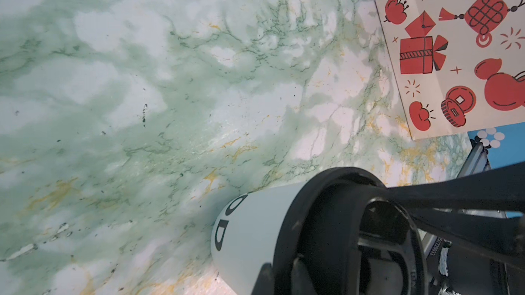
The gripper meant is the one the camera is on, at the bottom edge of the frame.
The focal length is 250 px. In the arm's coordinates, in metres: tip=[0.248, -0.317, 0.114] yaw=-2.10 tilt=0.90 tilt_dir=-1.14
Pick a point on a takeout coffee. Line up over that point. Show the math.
Takeout coffee: pixel (247, 233)
Going straight down, the gripper lands at: (188, 238)
Gap right in the image ≈ 0.014 m
Gap up in the image ≈ 0.008 m
Image right, in the arm's axes = (cos(yaw), sin(yaw)) = (cos(-2.10), sin(-2.10)) = (-0.505, -0.863)
Image up, in the arm's axes = (-sin(yaw), cos(yaw)) = (0.863, -0.505)
Move = gap right × image right + gap up × image up = 0.014 × (-0.505, -0.863) + 0.008 × (0.863, -0.505) = (0.000, -0.016) m
Target = tip + move = (0.248, -0.317) + (0.000, -0.016) = (0.248, -0.333) m
Distance to move = √(0.000² + (-0.016)²) = 0.016 m
Lined up before the move (within 0.02 m)? 0.016 < 0.02, so yes
